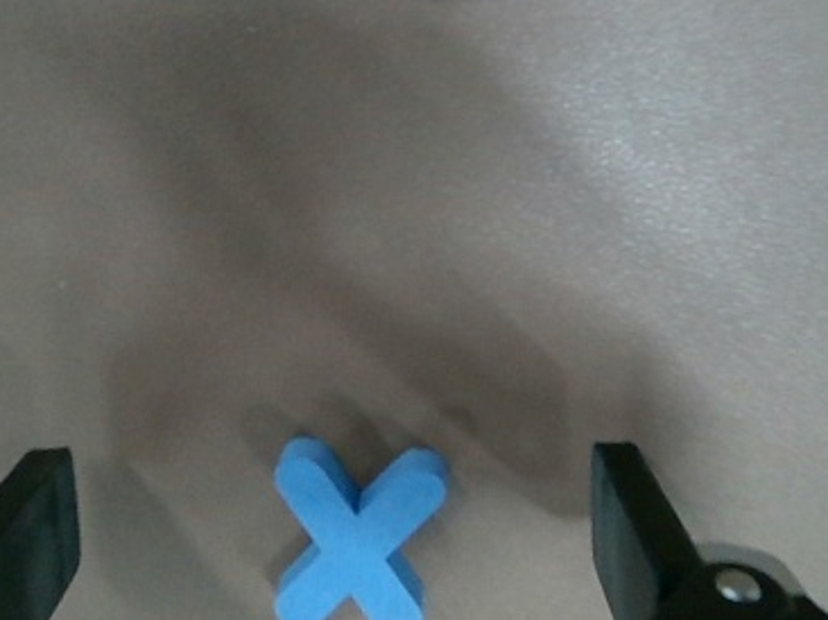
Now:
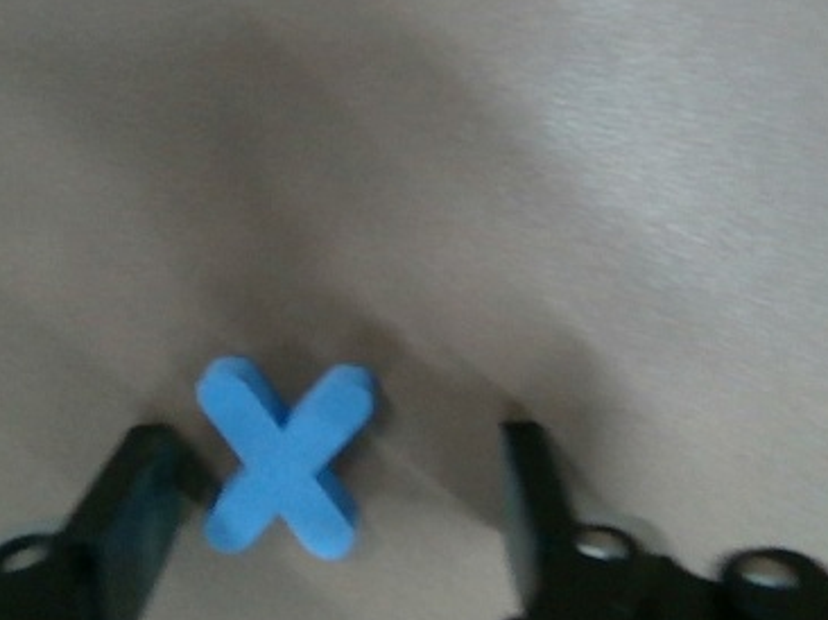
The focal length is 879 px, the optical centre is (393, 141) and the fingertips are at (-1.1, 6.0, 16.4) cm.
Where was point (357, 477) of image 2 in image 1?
[426, 559]
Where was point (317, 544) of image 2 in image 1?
out of view
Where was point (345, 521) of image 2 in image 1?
[413, 603]
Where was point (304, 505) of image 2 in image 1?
[375, 587]
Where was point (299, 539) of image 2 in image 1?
out of view
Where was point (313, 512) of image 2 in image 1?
[383, 594]
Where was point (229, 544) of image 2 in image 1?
out of view
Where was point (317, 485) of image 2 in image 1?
[388, 568]
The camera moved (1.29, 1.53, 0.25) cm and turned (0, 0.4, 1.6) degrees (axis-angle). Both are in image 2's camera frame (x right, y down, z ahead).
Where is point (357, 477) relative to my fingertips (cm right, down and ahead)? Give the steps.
Match in image 1: (426, 559)
Lens distortion: small
Without the rotation = (426, 559) rotated by (0, -0.4, -1.6) degrees = (432, 558)
Parallax in y = 558 - 477 = 81 px
Pixels from centre = 558 - 141 = 417 px
Depth = (focal length · move down - pixels from centre · move ahead) / parallax = (879 · 1.53 - 417 · 0.25) / 81 = (1344.87 - 104.25) / 81 = 1240.62 / 81 = 15.3 cm
Right of the camera = (x - centre x) · depth / focal length = (357 - 393) · 15.3 / 879 = -0.6 cm
Down from the camera = (y - centre y) · depth / focal length = (477 - 141) · 15.3 / 879 = 5.8 cm
From the fingertips = (right, down, depth) - fingertips = (-0.6, 5.8, 15.3) - (-1.1, 6.0, 16.4) = (0.5, -0.2, -1.1) cm
Between the fingers? yes
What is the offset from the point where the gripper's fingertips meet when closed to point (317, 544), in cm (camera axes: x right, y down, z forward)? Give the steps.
Match in image 1: out of view, so can't triangulate
Estimated depth ≈ 14.6 cm
Right of the camera = (x - centre x) · depth / focal length = (317 - 393) · 14.6 / 879 = -1.3 cm
Down from the camera = (y - centre y) · depth / focal length = (544 - 141) · 14.6 / 879 = 6.7 cm
From the fingertips = (right, down, depth) - fingertips = (-1.3, 6.7, 14.6) - (-1.1, 6.0, 16.4) = (-0.2, 0.7, -1.8) cm
Between the fingers? yes
